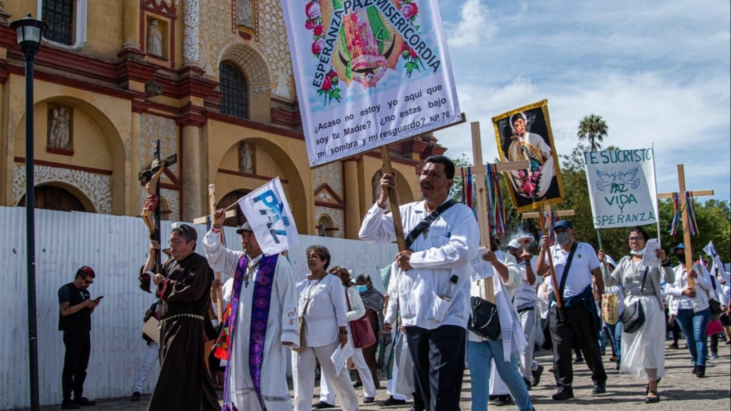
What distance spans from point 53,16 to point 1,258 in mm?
9216

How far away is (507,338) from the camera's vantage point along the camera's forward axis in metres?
7.11

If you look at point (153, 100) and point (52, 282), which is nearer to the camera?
point (52, 282)

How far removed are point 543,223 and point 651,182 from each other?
9.22ft

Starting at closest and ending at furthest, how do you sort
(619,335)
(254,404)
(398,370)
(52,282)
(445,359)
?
1. (445,359)
2. (254,404)
3. (398,370)
4. (52,282)
5. (619,335)

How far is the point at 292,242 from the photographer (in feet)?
24.2

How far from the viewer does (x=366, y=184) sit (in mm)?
23797

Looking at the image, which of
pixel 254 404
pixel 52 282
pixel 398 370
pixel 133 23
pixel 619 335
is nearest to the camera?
pixel 254 404

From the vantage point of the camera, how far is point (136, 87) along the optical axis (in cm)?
1820

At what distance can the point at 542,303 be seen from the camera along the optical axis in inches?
585

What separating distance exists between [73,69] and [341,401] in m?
12.2

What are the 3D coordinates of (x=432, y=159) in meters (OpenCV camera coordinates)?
(0.49, -0.34, 5.39)

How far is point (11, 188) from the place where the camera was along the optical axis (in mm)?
15617

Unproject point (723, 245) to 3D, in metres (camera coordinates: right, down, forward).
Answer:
(30.05, 3.33, 62.12)

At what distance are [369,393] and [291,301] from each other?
3987 millimetres

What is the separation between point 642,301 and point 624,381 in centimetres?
246

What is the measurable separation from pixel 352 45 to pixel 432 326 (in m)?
2.28

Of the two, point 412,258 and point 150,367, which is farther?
point 150,367

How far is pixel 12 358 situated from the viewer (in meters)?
10.6

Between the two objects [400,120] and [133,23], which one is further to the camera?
[133,23]

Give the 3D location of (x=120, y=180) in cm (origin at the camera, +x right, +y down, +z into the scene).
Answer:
(-591, -60, 1781)

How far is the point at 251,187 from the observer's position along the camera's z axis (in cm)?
2161

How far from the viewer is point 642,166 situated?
11.6m
